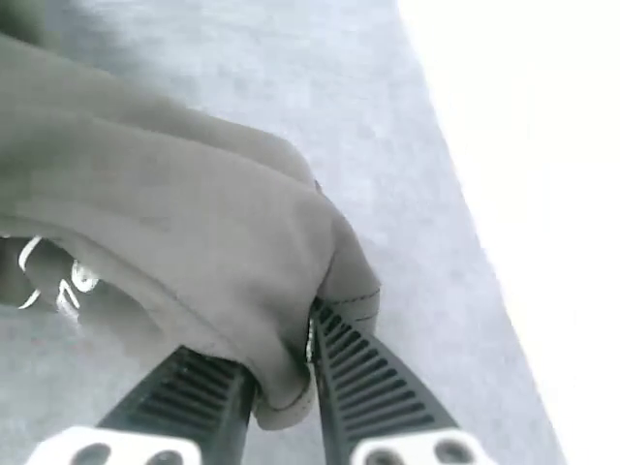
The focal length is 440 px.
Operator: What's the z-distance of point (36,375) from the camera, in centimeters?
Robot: 25.5cm.
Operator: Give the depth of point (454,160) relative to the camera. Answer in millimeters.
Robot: 395mm.
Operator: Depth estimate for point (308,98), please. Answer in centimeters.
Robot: 34.1cm.
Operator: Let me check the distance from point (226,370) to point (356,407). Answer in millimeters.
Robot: 35mm.
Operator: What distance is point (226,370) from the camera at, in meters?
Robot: 0.114m.
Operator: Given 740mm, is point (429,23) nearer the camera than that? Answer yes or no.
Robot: Yes.
